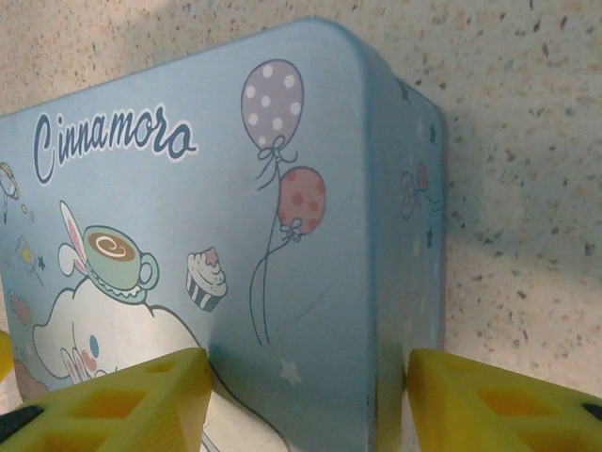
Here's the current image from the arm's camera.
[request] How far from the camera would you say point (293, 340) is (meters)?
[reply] Roughly 0.079 m
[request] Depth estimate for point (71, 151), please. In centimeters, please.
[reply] Roughly 11.4 cm
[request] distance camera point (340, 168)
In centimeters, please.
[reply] Roughly 6.8 cm
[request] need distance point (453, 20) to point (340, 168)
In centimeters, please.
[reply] Roughly 8.8 cm
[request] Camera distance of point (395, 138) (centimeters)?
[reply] Roughly 7.7 cm
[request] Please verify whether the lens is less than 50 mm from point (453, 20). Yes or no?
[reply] No
